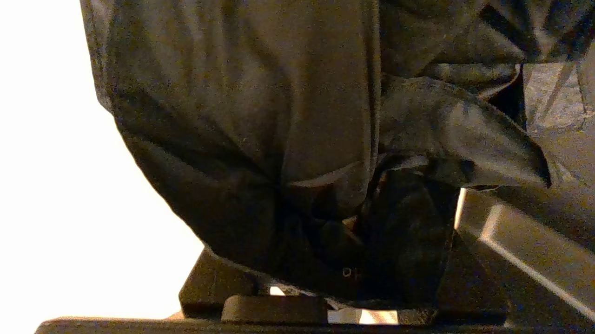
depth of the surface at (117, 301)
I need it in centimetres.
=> Estimated at 68.7 centimetres.
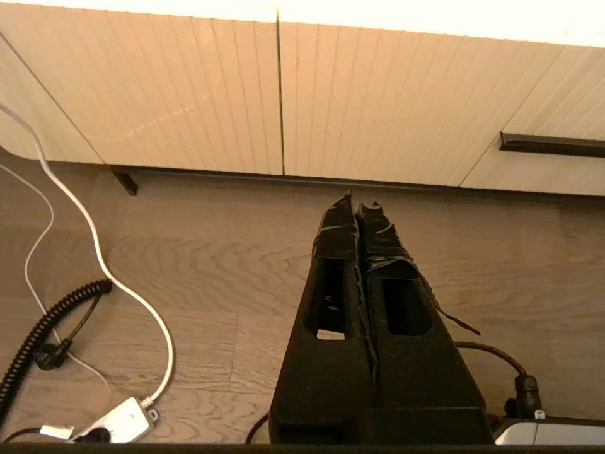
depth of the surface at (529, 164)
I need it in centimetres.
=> Estimated at 63.3 centimetres.
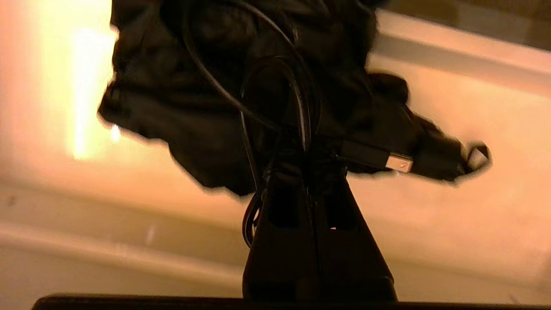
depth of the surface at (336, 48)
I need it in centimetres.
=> Estimated at 17.7 centimetres.
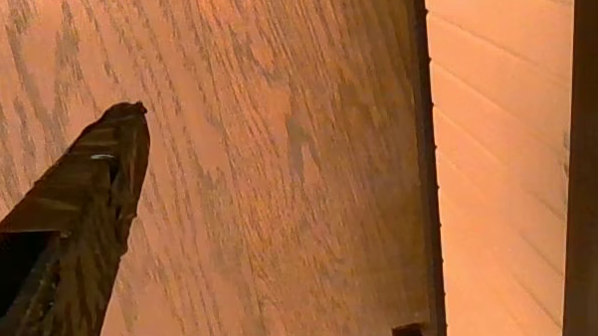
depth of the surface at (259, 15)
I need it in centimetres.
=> Estimated at 37.1 centimetres.
